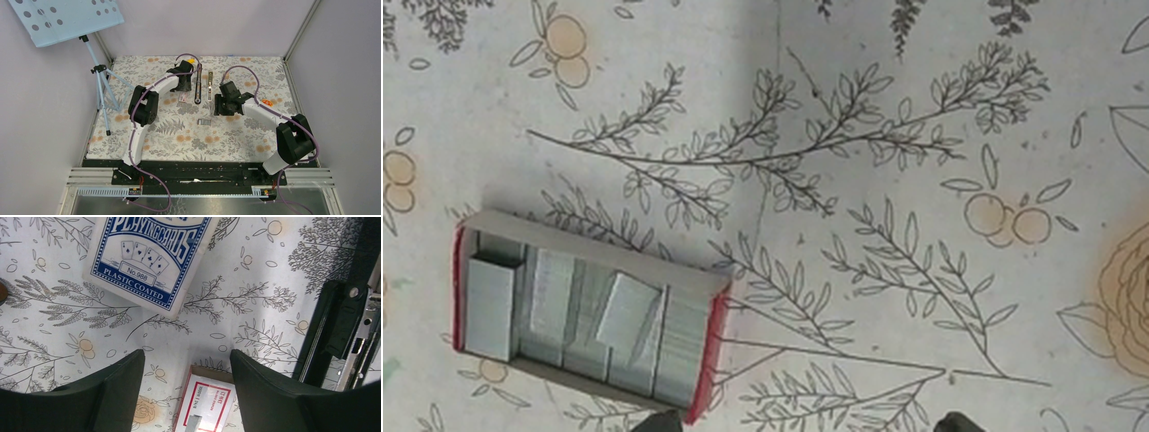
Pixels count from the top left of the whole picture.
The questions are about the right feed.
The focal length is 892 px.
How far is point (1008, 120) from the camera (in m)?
0.190
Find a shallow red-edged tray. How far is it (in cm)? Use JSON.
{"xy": [462, 295], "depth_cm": 22.4}
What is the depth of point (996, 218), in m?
0.198
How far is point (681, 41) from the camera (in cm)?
20.1
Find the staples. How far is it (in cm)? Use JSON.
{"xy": [589, 315], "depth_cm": 22.2}
